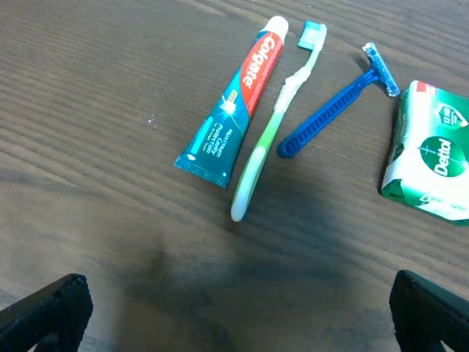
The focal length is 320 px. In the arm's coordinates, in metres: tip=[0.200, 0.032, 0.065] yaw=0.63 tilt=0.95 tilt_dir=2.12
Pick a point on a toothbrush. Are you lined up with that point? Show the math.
Toothbrush: at (314, 34)
Going straight down, the gripper lands at: (214, 311)
Gap right in the image ≈ 0.073 m
Gap up in the image ≈ 0.208 m
Image right, in the arm's axes = (cos(yaw), sin(yaw)) = (cos(0.63), sin(0.63)) = (0.808, 0.589)
Image up, in the arm's axes = (-sin(yaw), cos(yaw)) = (-0.589, 0.808)
Move = gap right * image right + gap up * image up = 0.073 * (0.808, 0.589) + 0.208 * (-0.589, 0.808) = (-0.064, 0.211) m
Goal = tip + move = (0.200, 0.032) + (-0.064, 0.211) = (0.136, 0.243) m
Distance to move = sqrt((-0.064)^2 + 0.211^2) = 0.220 m
Lined up (within 0.02 m)? 0.220 >= 0.02, so no
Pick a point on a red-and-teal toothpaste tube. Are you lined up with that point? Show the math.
Red-and-teal toothpaste tube: at (207, 157)
Going straight down, the gripper lands at: (214, 311)
Gap right in the image ≈ -0.008 m
Gap up in the image ≈ 0.086 m
Image right, in the arm's axes = (cos(yaw), sin(yaw)) = (cos(0.63), sin(0.63)) = (0.808, 0.589)
Image up, in the arm's axes = (-sin(yaw), cos(yaw)) = (-0.589, 0.808)
Move = gap right * image right + gap up * image up = -0.008 * (0.808, 0.589) + 0.086 * (-0.589, 0.808) = (-0.057, 0.065) m
Goal = tip + move = (0.200, 0.032) + (-0.057, 0.065) = (0.143, 0.097) m
Distance to move = sqrt((-0.057)^2 + 0.065^2) = 0.086 m
Lined up (within 0.02 m)? 0.086 >= 0.02, so no
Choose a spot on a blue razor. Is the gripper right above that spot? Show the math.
Blue razor: at (379, 74)
Going straight down, the gripper lands at: (214, 311)
Gap right in the image ≈ 0.117 m
Gap up in the image ≈ 0.164 m
Image right, in the arm's axes = (cos(yaw), sin(yaw)) = (cos(0.63), sin(0.63)) = (0.808, 0.589)
Image up, in the arm's axes = (-sin(yaw), cos(yaw)) = (-0.589, 0.808)
Move = gap right * image right + gap up * image up = 0.117 * (0.808, 0.589) + 0.164 * (-0.589, 0.808) = (-0.002, 0.201) m
Goal = tip + move = (0.200, 0.032) + (-0.002, 0.201) = (0.198, 0.233) m
Distance to move = sqrt((-0.002)^2 + 0.201^2) = 0.201 m
Lined up (within 0.02 m)? 0.201 >= 0.02, so no
